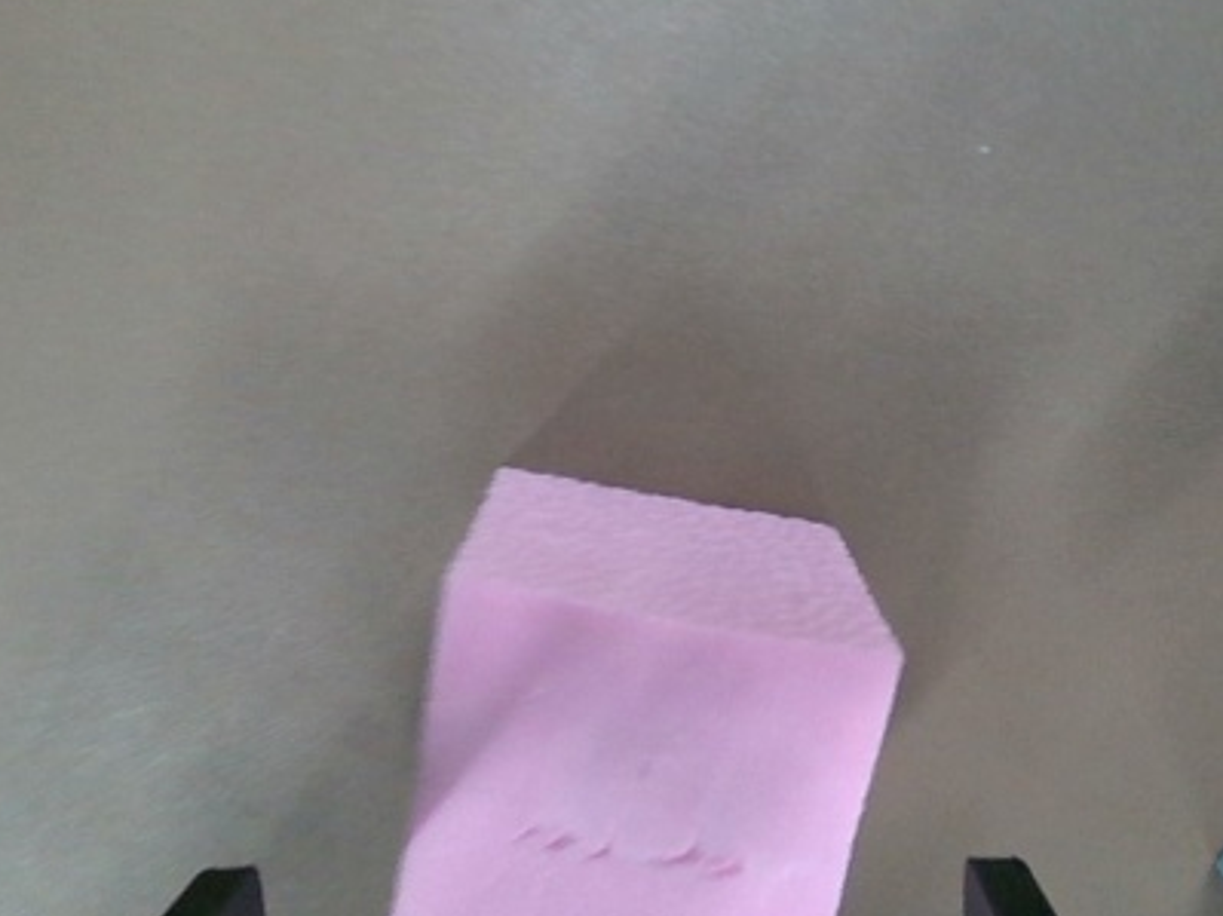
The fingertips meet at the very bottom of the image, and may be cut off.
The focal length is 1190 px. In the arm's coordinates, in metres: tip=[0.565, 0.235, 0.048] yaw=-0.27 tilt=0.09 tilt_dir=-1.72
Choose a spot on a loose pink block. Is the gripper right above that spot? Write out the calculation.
Loose pink block: pixel (636, 804)
Spot straight below the gripper: (615, 883)
Gap right in the picture ~ 0.003 m
Gap up in the picture ~ 0.014 m
Picture right, in the arm's axes = (cos(yaw), sin(yaw)) = (cos(-0.27), sin(-0.27)) = (0.964, -0.267)
Picture up, in the arm's axes = (-sin(yaw), cos(yaw)) = (0.267, 0.964)
Move = gap right * picture right + gap up * picture up = 0.003 * (0.964, -0.267) + 0.014 * (0.267, 0.964) = (0.007, 0.013) m
Target = tip + move = (0.565, 0.235) + (0.007, 0.013) = (0.572, 0.248) m
Length of the move = sqrt(0.007**2 + 0.013**2) = 0.015 m
Lined up (within 0.02 m)? 0.015 < 0.02, so yes
